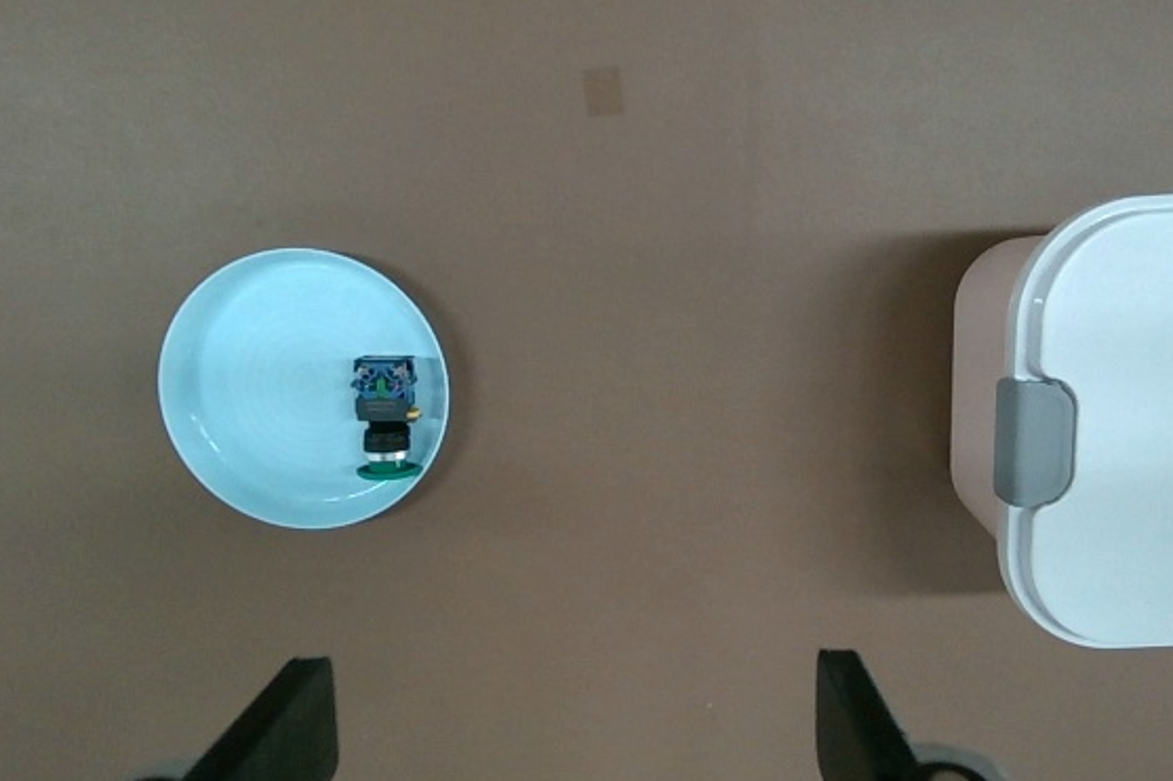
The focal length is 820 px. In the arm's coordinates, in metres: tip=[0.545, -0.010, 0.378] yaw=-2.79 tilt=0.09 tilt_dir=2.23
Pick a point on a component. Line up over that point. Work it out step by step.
Component: at (386, 411)
Where the gripper would land: (600, 350)
Error right in the image ~ -0.134 m
Error up in the image ~ -0.030 m
Image right, in the arm's axes = (cos(yaw), sin(yaw)) = (cos(-2.79), sin(-2.79)) = (-0.939, -0.344)
Image up, in the arm's axes = (-sin(yaw), cos(yaw)) = (0.344, -0.939)
Move = error right * image right + error up * image up = -0.134 * (-0.939, -0.344) + (-0.030) * (0.344, -0.939) = (0.116, 0.074) m
Goal = tip + move = (0.545, -0.010) + (0.116, 0.074) = (0.661, 0.064) m
Distance to move = sqrt(0.116**2 + 0.074**2) = 0.138 m
Lined up already (within 0.02 m)? 0.138 >= 0.02, so no
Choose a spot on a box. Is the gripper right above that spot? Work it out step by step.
Box: at (1152, 413)
Where the gripper would land: (600, 350)
Error right in the image ~ 0.274 m
Error up in the image ~ -0.013 m
Image right, in the arm's axes = (cos(yaw), sin(yaw)) = (cos(-2.79), sin(-2.79)) = (-0.939, -0.344)
Image up, in the arm's axes = (-sin(yaw), cos(yaw)) = (0.344, -0.939)
Move = error right * image right + error up * image up = 0.274 * (-0.939, -0.344) + (-0.013) * (0.344, -0.939) = (-0.262, -0.082) m
Goal = tip + move = (0.545, -0.010) + (-0.262, -0.082) = (0.283, -0.092) m
Distance to move = sqrt((-0.262)**2 + (-0.082)**2) = 0.275 m
Lined up (within 0.02 m)? 0.275 >= 0.02, so no
